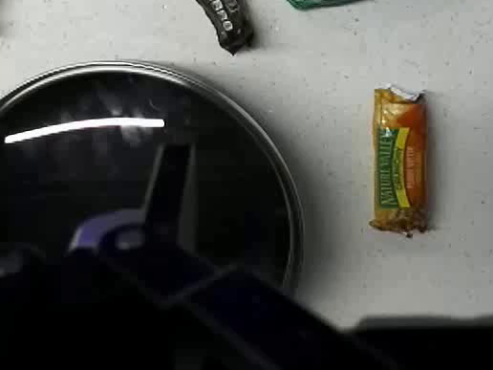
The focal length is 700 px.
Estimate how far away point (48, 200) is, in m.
0.570
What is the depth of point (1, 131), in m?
0.546
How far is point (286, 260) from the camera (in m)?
0.575
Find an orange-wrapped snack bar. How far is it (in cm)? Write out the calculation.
Pixel: (399, 112)
Edges: (398, 231), (402, 91)
Apparent span = sqrt((402 - 398)^2 + (231 - 91)^2) = 140 px
True span: about 11.3 cm
Distance from the camera = focal length * true span / apparent span = 700 * 11.3 / 140 = 56.5 cm
